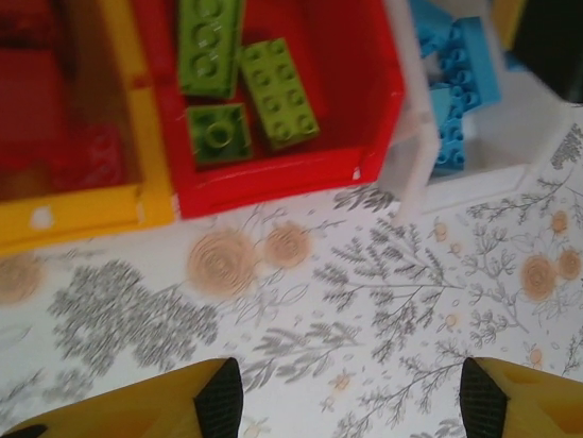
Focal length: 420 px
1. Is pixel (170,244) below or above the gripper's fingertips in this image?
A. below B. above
B
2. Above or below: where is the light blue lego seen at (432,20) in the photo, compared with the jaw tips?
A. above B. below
A
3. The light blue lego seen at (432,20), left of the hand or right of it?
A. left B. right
B
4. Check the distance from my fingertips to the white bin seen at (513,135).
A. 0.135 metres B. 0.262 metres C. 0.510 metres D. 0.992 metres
B
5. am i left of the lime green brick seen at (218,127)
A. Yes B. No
B
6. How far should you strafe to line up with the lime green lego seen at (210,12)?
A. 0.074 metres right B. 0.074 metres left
B
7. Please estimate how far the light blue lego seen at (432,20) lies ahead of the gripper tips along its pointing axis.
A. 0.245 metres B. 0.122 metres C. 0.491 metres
A
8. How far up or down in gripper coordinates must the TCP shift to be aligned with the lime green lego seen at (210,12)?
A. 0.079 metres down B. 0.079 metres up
B
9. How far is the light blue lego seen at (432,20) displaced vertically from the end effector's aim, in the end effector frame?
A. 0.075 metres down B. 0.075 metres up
B
